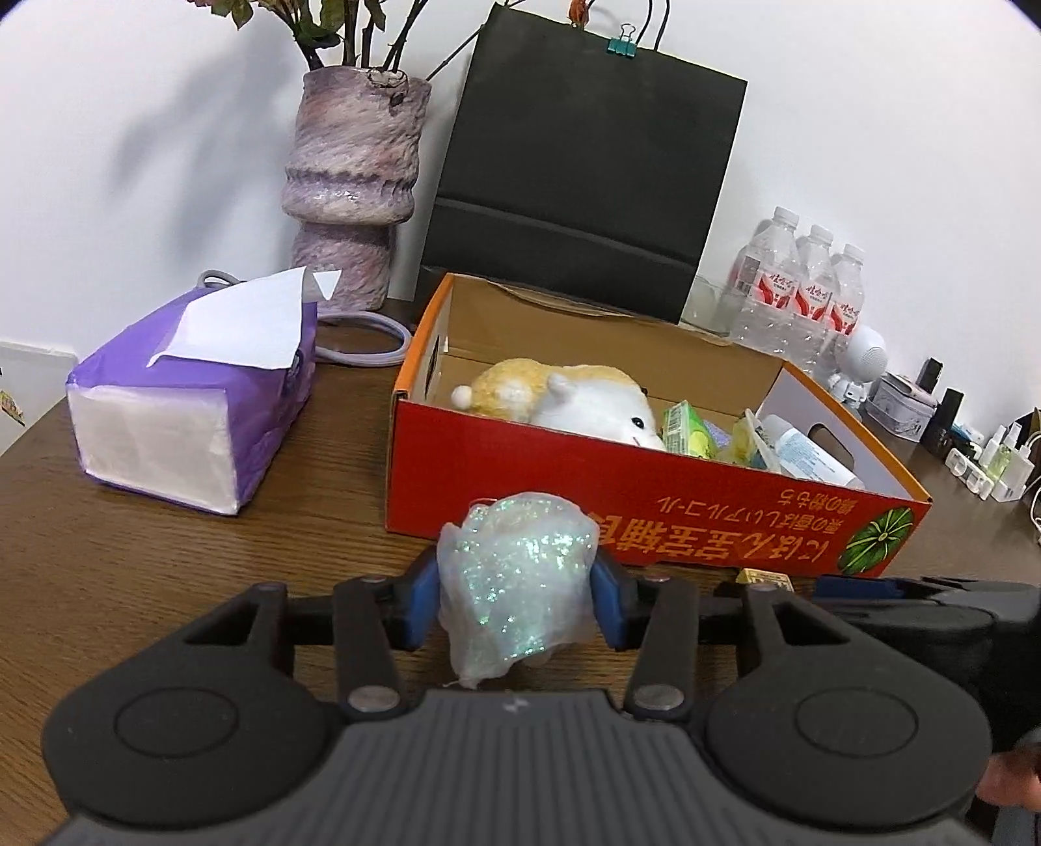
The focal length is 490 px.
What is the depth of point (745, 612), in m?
0.087
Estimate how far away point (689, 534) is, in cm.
21.7
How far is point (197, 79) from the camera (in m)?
0.367
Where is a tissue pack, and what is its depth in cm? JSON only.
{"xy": [189, 404], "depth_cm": 16.2}
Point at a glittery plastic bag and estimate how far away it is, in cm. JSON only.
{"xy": [518, 567], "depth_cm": 12.6}
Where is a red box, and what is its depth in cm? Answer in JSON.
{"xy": [651, 521], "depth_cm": 21.1}
